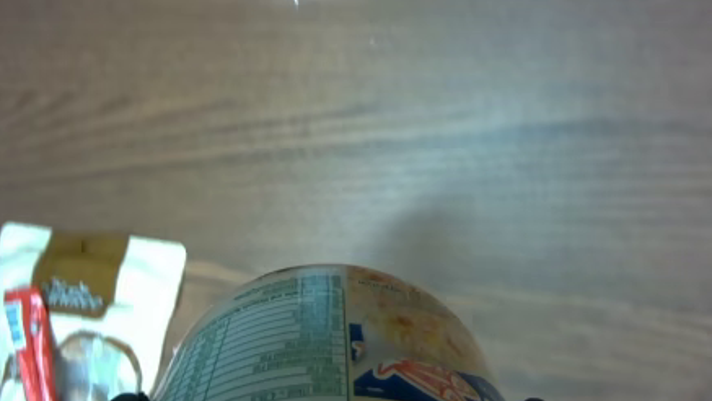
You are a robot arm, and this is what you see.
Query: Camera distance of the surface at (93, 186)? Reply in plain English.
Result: Along the camera's viewing axis, the surface at (93, 186) is 399 mm out.
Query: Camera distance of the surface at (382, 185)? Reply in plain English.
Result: Along the camera's viewing axis, the surface at (382, 185) is 370 mm out.
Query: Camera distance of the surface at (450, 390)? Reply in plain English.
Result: Along the camera's viewing axis, the surface at (450, 390) is 75 mm out.
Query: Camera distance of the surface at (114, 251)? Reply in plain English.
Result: Along the camera's viewing axis, the surface at (114, 251) is 385 mm out.
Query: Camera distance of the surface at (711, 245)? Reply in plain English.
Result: Along the camera's viewing axis, the surface at (711, 245) is 340 mm out.
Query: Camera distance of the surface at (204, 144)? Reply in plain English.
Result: Along the camera's viewing axis, the surface at (204, 144) is 389 mm out.
